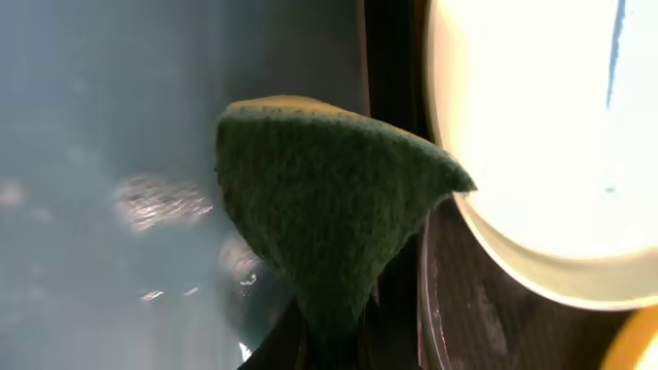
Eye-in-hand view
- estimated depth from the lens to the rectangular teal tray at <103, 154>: 125 millimeters.
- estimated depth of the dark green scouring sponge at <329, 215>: 65 millimeters.
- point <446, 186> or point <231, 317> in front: Point <446, 186>.
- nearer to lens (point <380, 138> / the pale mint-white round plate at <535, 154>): Point <380, 138>.
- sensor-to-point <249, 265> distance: 134 millimeters.
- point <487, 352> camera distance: 146 millimeters.
